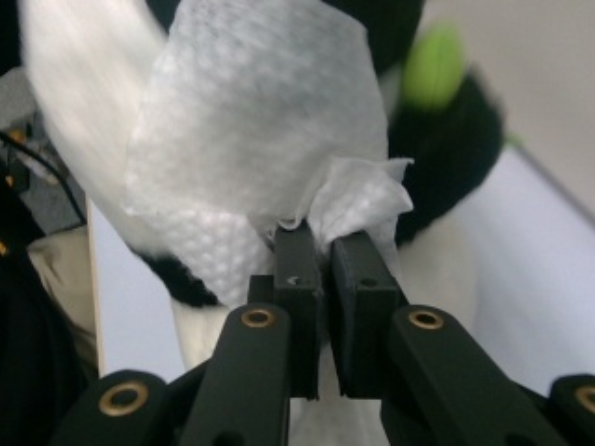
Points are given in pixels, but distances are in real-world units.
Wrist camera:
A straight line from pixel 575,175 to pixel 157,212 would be 24 centimetres long.
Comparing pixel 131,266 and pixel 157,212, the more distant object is pixel 131,266.
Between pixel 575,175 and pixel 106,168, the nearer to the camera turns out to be pixel 106,168.
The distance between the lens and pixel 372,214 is 10 centimetres.
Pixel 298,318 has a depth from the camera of 8 centimetres.
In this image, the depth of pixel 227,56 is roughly 10 centimetres.
